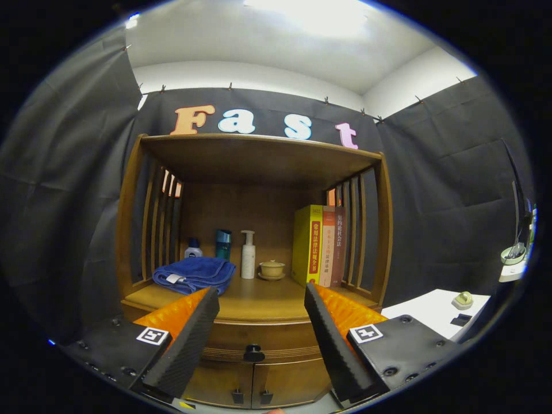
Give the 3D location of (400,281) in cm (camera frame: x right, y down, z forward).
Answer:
(104.3, 68.1, 118.5)

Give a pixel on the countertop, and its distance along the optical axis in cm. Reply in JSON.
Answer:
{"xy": [257, 293], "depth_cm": 51.0}

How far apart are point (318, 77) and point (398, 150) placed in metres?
1.759

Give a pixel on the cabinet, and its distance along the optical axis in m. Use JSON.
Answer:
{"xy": [257, 322], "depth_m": 0.321}

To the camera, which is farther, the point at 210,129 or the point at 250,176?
the point at 210,129

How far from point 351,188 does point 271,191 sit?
0.350 meters

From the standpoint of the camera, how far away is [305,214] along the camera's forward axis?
646 millimetres

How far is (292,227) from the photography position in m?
0.803

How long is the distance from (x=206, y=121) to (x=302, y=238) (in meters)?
1.327

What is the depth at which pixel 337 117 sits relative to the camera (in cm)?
168.7

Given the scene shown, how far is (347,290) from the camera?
514mm

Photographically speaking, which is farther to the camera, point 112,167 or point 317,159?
point 112,167

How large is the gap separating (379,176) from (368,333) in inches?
18.90

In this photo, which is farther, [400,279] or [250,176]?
[400,279]

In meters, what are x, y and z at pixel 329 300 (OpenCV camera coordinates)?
(0.040, 0.076, 0.115)

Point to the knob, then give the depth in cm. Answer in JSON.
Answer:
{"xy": [253, 352], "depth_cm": 28.6}

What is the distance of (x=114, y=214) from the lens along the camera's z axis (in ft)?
3.012

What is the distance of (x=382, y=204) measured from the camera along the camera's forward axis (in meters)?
0.425

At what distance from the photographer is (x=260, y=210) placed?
0.798 meters

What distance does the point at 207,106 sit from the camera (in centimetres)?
136.6
